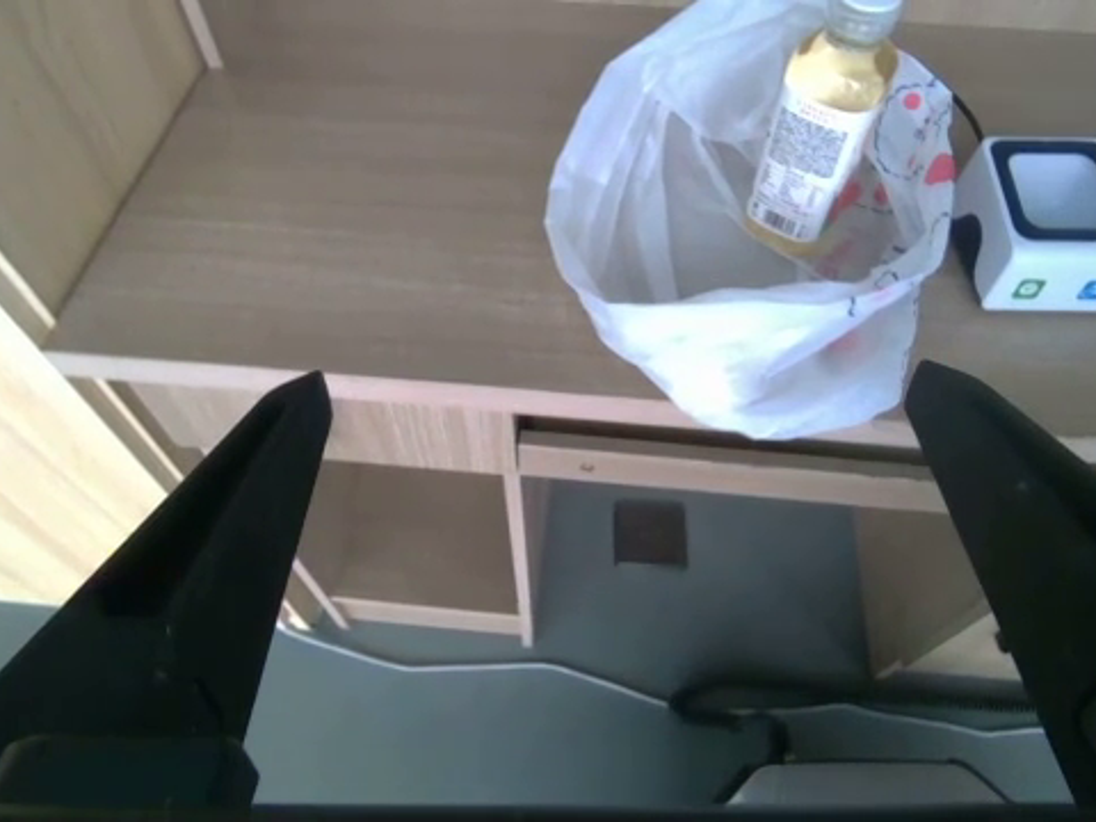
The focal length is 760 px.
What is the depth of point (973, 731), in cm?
104.1
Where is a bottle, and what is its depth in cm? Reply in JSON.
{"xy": [843, 65], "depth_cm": 44.0}
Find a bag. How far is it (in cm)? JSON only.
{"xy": [766, 334], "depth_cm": 42.2}
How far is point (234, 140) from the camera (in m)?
0.617
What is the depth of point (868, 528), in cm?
114.1
